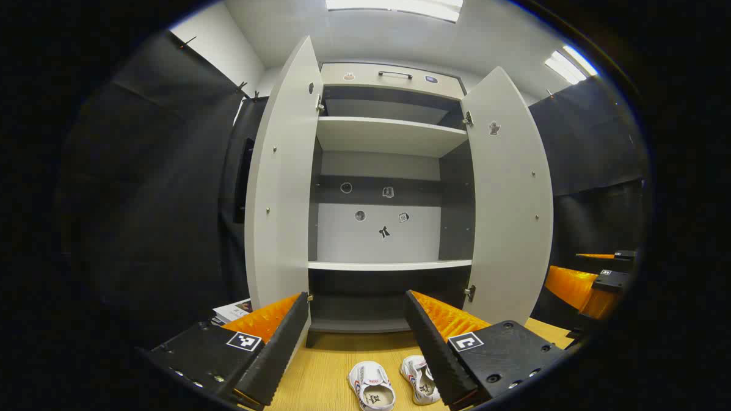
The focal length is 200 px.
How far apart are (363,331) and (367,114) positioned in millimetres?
813

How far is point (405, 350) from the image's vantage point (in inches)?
16.16

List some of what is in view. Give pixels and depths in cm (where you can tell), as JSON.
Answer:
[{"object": "wooden tabletop", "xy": [321, 372]}, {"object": "shoe cabinet", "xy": [388, 189], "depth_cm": 72.5}]

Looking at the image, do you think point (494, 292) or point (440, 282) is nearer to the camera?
point (494, 292)

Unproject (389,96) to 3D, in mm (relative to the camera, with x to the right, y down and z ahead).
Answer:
(82, -418, 562)

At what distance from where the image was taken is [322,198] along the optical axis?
0.708 metres

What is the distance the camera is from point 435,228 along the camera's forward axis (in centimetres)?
72.6

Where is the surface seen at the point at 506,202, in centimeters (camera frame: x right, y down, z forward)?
(31.2, -1.0, 35.0)

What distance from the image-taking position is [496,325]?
66 mm

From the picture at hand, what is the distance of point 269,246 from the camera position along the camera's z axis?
0.793 ft

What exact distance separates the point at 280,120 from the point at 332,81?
1.285 feet

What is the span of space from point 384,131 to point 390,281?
575mm

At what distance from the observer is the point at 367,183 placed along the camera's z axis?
72.1 centimetres

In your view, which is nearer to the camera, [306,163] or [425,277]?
[306,163]

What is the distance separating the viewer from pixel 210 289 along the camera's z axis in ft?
2.021

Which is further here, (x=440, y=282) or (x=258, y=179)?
(x=440, y=282)

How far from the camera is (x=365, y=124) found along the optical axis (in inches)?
20.10

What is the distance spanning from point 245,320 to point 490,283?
1.599ft
